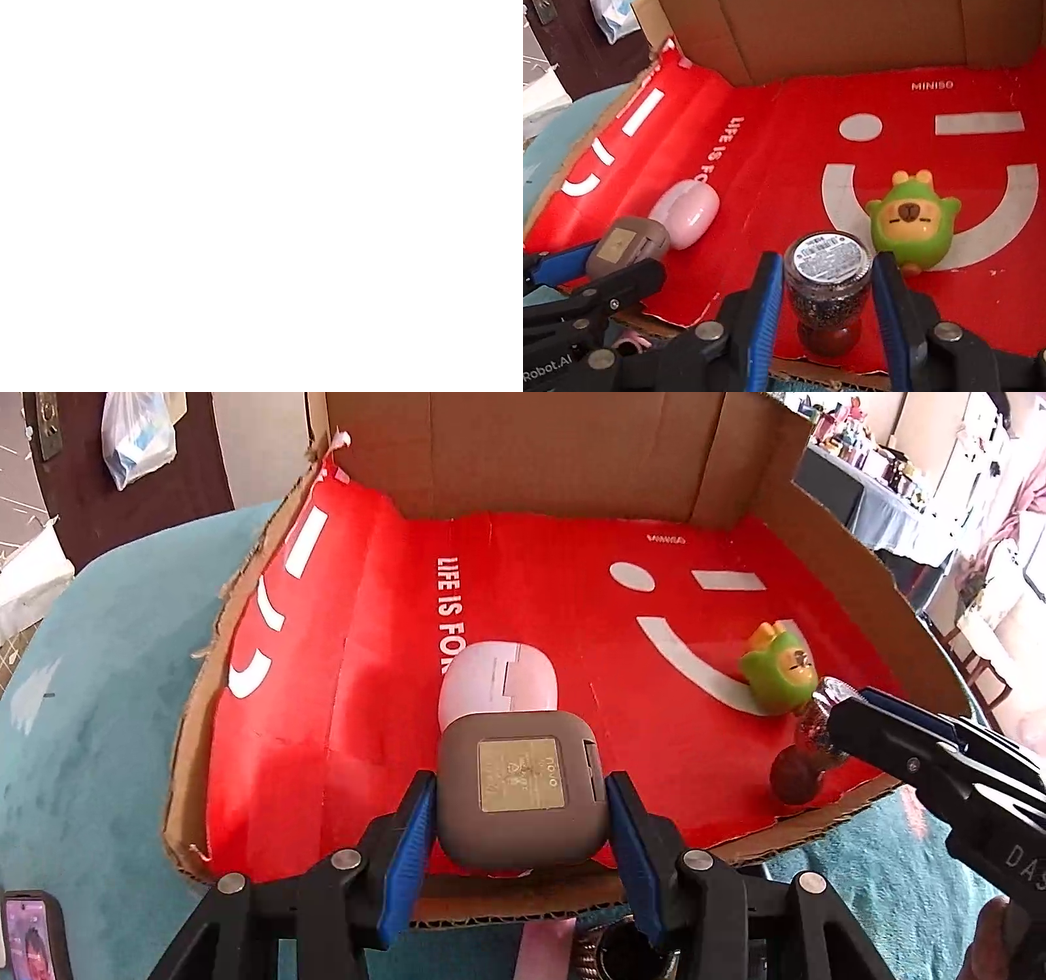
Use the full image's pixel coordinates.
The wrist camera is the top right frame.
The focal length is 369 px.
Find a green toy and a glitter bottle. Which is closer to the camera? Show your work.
Green toy: pixel (912, 228), depth ≈ 16.1 cm
Glitter bottle: pixel (828, 281), depth ≈ 11.2 cm
Depths: 11.2 < 16.1
Closer to the camera: glitter bottle
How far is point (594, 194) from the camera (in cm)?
25.5
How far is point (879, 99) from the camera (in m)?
0.297
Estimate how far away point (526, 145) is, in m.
0.620
